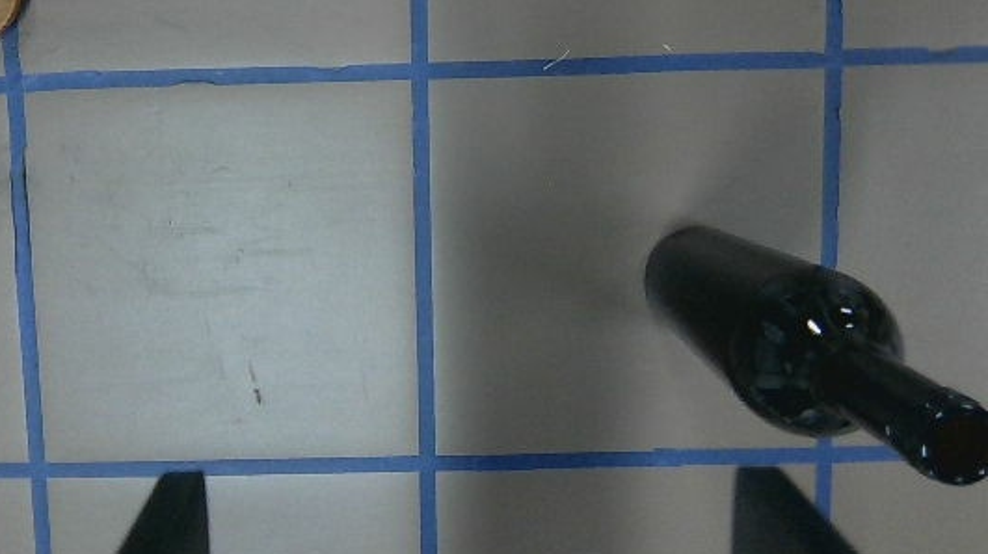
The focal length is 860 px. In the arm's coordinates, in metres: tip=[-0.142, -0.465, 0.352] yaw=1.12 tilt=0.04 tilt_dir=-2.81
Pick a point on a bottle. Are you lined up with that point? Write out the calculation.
Bottle: at (804, 342)
Where the gripper would land: (435, 228)
Offset right in the picture ≈ 0.146 m
Offset up in the picture ≈ -0.023 m
Picture right, in the arm's axes = (cos(yaw), sin(yaw)) = (cos(1.12), sin(1.12)) = (0.436, 0.900)
Picture up, in the arm's axes = (-sin(yaw), cos(yaw)) = (-0.900, 0.436)
Move = offset right × picture right + offset up × picture up = 0.146 × (0.436, 0.900) + (-0.023) × (-0.900, 0.436) = (0.084, 0.121) m
New position = tip + move = (-0.142, -0.465) + (0.084, 0.121) = (-0.058, -0.344) m
Length of the move = √(0.084² + 0.121²) = 0.147 m
Lined up (within 0.02 m)? 0.147 ≥ 0.02, so no
